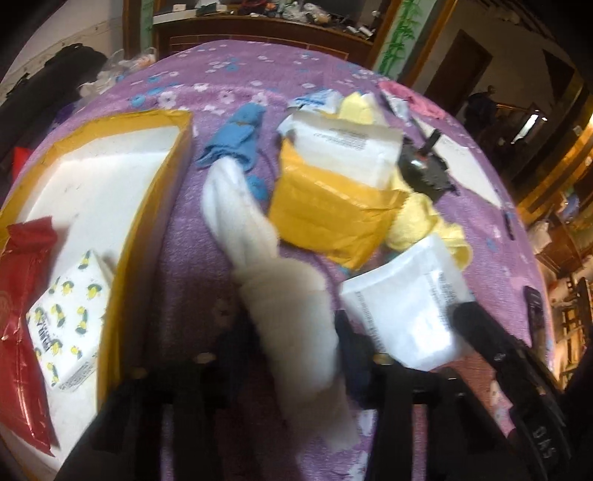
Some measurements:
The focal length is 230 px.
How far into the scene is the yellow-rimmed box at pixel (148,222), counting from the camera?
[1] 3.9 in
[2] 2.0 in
1
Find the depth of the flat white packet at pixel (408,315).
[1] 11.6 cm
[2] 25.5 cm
1
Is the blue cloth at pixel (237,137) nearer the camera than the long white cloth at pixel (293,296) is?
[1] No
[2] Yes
1
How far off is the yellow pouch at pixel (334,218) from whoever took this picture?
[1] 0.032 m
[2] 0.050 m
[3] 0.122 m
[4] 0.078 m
3
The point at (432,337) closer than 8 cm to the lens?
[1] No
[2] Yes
1
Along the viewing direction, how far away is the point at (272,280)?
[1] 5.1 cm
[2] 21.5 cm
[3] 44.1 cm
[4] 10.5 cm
4
